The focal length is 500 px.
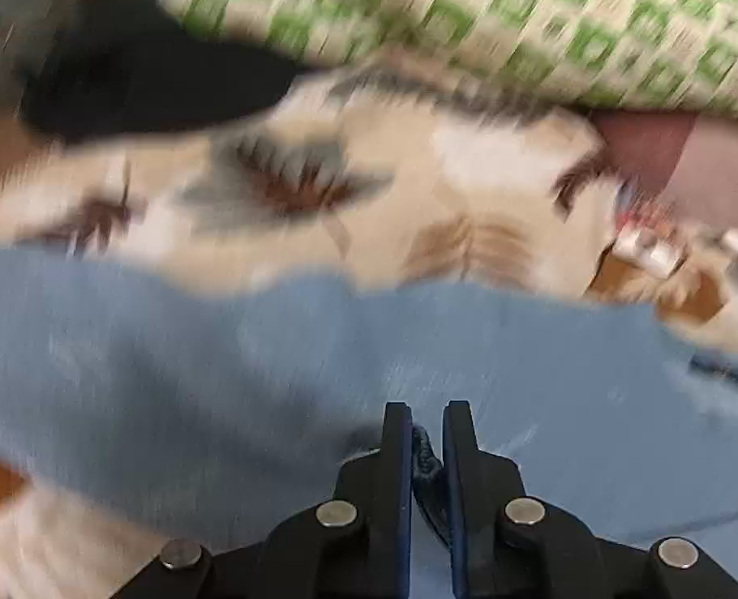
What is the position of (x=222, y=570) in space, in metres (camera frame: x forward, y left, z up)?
(0.073, 0.026, -0.045)

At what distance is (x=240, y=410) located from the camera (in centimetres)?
24.3

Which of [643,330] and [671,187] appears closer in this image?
[643,330]

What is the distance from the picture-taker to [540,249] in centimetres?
38.0

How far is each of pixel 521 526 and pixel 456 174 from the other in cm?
37.5

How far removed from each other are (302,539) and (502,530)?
0.033m

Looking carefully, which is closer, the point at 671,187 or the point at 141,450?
the point at 141,450

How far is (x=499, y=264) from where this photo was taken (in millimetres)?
360

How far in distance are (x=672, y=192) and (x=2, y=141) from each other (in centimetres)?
69.3

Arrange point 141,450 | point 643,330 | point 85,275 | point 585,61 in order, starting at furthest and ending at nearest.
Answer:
point 585,61
point 643,330
point 85,275
point 141,450

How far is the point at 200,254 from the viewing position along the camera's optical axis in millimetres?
322

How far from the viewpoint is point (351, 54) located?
430 millimetres

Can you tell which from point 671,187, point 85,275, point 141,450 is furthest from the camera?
point 671,187

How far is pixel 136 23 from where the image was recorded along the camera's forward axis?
380 millimetres

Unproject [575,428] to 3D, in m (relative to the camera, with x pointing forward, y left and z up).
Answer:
(0.276, -0.123, -0.079)

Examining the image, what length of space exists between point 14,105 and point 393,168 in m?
0.403

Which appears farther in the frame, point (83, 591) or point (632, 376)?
point (632, 376)

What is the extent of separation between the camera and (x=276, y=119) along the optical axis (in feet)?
1.302

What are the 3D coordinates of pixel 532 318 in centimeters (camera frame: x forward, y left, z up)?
(32.2, -10.9, -1.3)

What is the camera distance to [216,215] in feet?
1.136

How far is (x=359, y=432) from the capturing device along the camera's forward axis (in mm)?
247

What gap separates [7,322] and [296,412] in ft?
0.634
